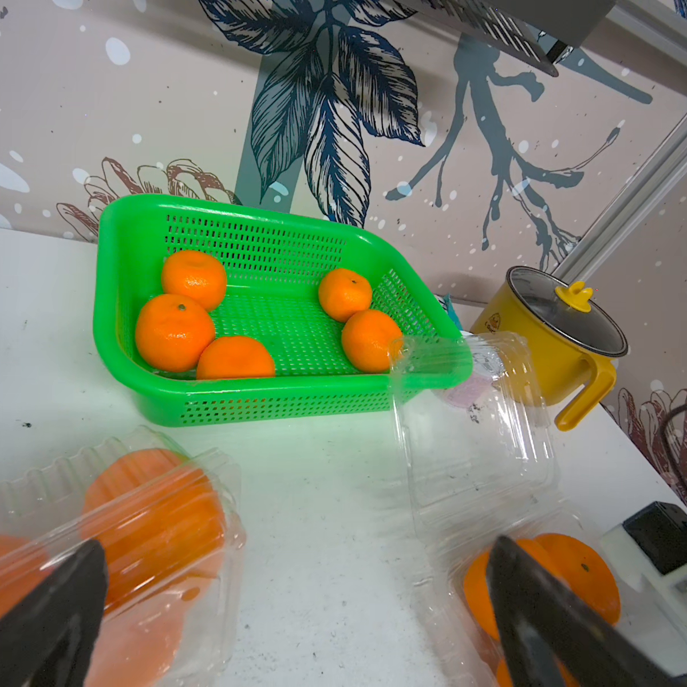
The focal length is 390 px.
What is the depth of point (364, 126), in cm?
52.1
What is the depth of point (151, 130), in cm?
46.9
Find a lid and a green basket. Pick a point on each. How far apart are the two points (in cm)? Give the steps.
Lid: at (561, 304), depth: about 51.3 cm
Green basket: at (279, 251), depth: about 51.9 cm
Difference across the image: about 38.2 cm
Depth difference = 51.9 - 51.3 = 0.6 cm
Straight-line distance = sqrt(difference across the image^2 + depth difference^2) = sqrt(38.2^2 + 0.6^2) = 38.2 cm
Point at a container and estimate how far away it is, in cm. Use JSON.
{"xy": [194, 595], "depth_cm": 17.3}
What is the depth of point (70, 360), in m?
0.370
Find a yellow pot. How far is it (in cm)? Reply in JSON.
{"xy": [576, 339], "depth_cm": 47.0}
